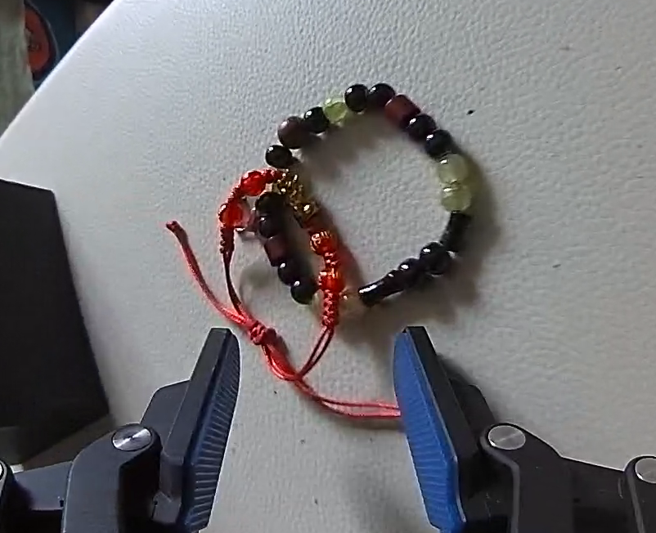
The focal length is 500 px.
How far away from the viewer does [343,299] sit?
0.13m

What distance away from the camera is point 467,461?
0.08 meters

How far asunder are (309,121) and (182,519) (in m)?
0.11

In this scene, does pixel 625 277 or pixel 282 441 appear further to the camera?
pixel 282 441

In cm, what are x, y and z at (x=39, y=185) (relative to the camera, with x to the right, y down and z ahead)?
(-14.6, -3.8, 22.3)

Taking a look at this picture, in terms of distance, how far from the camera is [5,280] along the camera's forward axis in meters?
0.17

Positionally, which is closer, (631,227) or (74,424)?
(631,227)

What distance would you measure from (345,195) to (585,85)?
0.229 feet

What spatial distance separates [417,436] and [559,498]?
0.03 meters

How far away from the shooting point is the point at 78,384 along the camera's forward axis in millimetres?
178

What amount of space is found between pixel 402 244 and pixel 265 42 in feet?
0.27

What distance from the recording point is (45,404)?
0.16m

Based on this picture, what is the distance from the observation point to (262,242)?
0.15 metres

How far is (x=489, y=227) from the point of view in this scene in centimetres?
11.6

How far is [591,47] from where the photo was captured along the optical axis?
0.10 metres

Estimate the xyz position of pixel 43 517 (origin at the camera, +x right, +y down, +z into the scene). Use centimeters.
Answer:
(-4.6, 4.3, 6.6)

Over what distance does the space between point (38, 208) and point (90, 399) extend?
9.0cm

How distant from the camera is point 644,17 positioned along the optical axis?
0.09 metres

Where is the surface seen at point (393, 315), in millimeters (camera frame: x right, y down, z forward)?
(17, 12, 127)

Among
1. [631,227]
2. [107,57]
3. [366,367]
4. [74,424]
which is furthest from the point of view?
[107,57]

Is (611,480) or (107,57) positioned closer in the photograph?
(611,480)

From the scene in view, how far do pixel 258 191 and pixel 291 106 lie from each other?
1.10 inches

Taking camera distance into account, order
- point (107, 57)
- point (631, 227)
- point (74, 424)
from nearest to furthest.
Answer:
point (631, 227) → point (74, 424) → point (107, 57)
